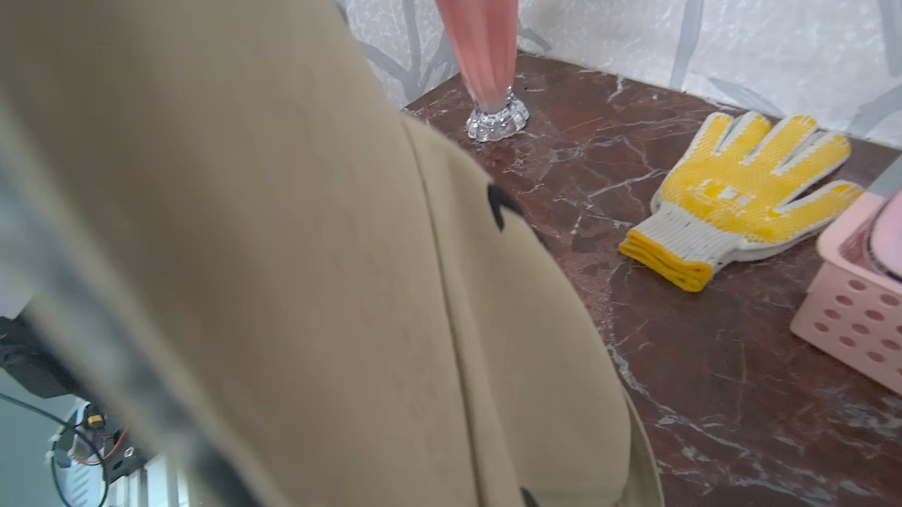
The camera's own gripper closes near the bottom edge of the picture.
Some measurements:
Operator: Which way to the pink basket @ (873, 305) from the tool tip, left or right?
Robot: Looks like right.
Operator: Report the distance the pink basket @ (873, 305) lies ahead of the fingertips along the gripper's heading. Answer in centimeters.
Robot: 13.6 cm more.
